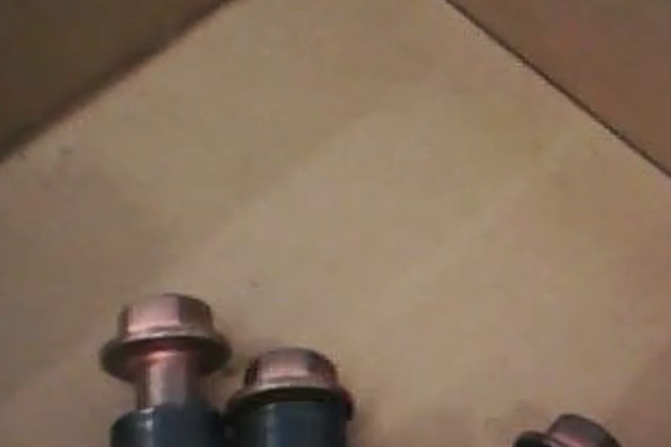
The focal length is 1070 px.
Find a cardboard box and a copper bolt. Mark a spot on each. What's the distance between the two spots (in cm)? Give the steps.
Cardboard box: at (334, 73), depth ≈ 22.0 cm
Copper bolt: at (171, 343), depth ≈ 17.2 cm
Offset in the image plane ≈ 5.7 cm
Depth offset = 22.0 − 17.2 = 4.8 cm
Distance = √(offset in the image plane² + depth offset²) = √(5.7² + 4.8²) = 7.5 cm
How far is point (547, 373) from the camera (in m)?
0.198
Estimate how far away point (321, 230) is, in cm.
20.3
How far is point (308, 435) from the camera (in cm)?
16.8
